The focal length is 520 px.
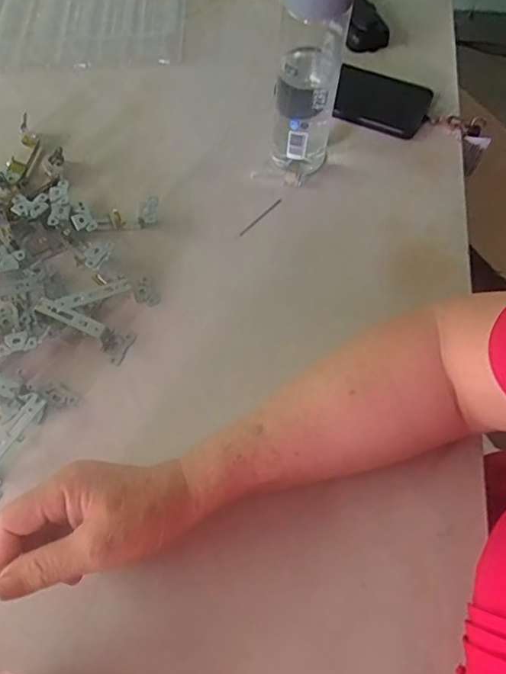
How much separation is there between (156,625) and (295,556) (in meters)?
0.11

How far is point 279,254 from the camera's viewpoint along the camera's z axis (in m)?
0.51

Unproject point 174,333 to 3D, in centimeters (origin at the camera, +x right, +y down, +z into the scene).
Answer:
(-7.1, -0.3, 46.3)

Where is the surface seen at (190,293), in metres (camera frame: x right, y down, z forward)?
(-0.059, -0.040, 0.482)

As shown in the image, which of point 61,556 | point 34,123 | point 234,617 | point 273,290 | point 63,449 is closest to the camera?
point 61,556

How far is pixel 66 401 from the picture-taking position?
16.82 inches

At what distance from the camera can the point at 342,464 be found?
1.229ft

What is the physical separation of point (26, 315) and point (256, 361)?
21.7 centimetres

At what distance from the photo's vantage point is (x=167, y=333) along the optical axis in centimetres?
46.2

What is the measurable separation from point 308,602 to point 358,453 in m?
0.11

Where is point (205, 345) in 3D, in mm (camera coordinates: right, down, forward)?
(-42, 7, 458)

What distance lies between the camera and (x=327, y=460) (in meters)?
0.37

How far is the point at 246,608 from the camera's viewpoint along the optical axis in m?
0.36

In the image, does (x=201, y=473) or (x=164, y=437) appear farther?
(x=164, y=437)

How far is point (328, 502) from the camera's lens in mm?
394

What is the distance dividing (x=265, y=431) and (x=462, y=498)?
0.16 m

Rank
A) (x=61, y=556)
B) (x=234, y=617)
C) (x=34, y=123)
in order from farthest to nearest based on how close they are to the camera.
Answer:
1. (x=34, y=123)
2. (x=234, y=617)
3. (x=61, y=556)

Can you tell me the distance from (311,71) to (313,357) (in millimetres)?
268

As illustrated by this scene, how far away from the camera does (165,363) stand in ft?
1.47

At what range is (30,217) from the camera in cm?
49.7

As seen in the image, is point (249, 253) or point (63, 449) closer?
point (63, 449)

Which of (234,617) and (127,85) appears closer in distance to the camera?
(234,617)
